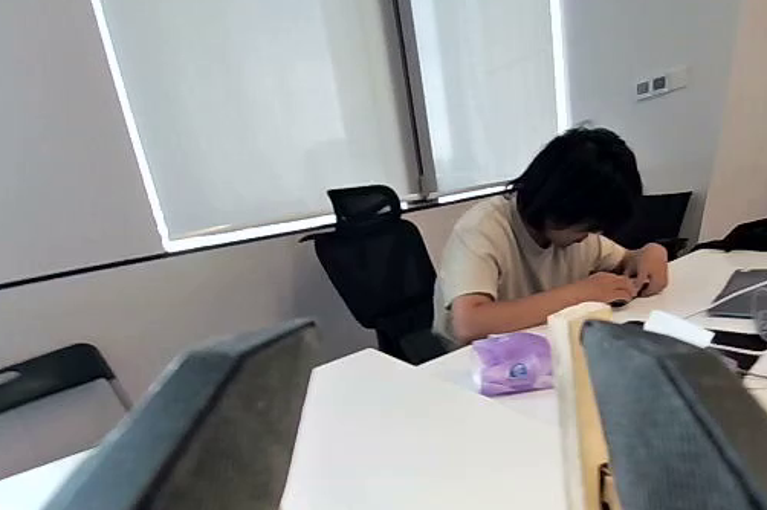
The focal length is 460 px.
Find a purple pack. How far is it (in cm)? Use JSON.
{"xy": [515, 361], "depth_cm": 65.1}
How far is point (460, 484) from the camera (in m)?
0.466
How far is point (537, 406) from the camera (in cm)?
59.2
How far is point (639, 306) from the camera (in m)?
0.896
